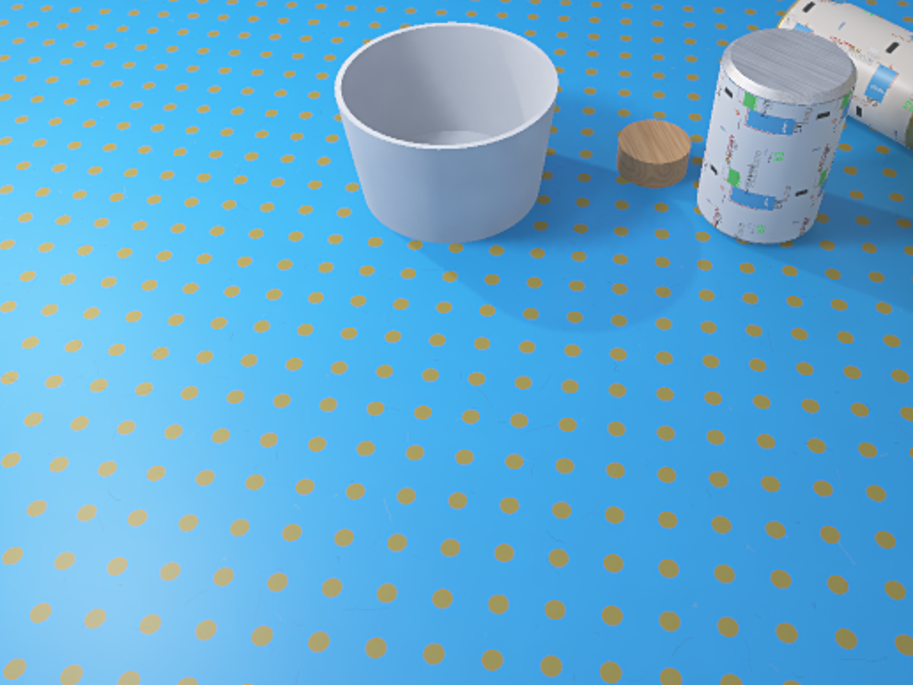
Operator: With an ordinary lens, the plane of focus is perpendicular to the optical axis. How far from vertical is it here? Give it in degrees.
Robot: 49°
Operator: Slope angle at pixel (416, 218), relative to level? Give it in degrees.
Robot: 83°
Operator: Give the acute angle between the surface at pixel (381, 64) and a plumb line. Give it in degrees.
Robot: 6°
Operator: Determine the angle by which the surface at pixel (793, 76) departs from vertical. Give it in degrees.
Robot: 90°
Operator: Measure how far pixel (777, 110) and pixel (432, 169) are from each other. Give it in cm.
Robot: 19 cm
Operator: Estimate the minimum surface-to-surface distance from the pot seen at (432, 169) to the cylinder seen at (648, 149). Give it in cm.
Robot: 5 cm
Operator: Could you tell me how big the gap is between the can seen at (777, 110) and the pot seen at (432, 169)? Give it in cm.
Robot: 9 cm
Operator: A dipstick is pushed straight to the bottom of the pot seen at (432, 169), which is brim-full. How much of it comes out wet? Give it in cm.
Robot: 8 cm
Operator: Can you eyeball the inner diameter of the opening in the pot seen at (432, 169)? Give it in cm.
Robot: 13 cm
